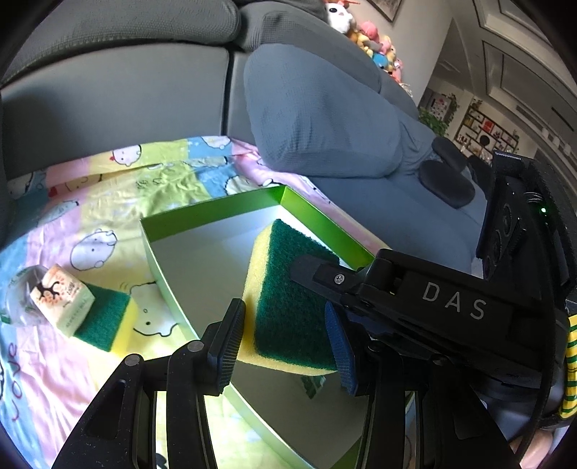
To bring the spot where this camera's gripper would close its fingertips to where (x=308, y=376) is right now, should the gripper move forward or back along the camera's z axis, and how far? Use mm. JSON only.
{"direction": "forward", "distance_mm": 53}

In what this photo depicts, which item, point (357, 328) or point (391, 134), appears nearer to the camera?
point (357, 328)

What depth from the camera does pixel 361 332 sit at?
0.279 ft

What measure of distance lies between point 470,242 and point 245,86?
1.049m

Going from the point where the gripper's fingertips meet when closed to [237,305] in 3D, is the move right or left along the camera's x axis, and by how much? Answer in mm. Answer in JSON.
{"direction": "left", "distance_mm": 24}

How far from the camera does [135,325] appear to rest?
0.172 metres

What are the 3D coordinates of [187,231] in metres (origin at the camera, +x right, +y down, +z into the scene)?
(-0.109, -0.017, 0.229)

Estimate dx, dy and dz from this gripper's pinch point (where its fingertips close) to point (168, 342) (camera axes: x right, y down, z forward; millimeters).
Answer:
(-111, 55, 44)

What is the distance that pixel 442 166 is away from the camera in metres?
1.055

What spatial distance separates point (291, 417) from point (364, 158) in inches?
26.49

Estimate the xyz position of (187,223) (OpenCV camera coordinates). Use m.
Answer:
(-0.107, -0.025, 0.223)

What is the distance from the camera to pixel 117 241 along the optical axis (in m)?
0.237

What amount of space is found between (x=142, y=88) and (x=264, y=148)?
33.2cm

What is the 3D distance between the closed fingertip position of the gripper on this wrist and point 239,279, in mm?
130

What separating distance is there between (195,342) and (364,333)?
6.9 cm

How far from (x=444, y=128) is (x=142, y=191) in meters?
2.226

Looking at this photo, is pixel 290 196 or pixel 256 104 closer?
pixel 290 196

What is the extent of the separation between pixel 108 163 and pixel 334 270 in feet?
1.648

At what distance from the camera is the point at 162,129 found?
409mm

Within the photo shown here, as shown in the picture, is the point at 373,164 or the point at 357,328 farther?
the point at 373,164

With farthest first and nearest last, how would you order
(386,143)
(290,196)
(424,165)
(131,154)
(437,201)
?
(424,165) > (437,201) > (386,143) > (131,154) > (290,196)

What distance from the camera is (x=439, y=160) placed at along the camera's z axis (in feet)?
3.658

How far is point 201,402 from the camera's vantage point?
2.09 inches

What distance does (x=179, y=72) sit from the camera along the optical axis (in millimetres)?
358

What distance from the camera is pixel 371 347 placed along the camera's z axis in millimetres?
74

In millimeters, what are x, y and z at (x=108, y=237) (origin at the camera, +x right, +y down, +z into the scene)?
(-247, -13, 236)

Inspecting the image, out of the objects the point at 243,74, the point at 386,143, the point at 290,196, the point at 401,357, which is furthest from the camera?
the point at 386,143
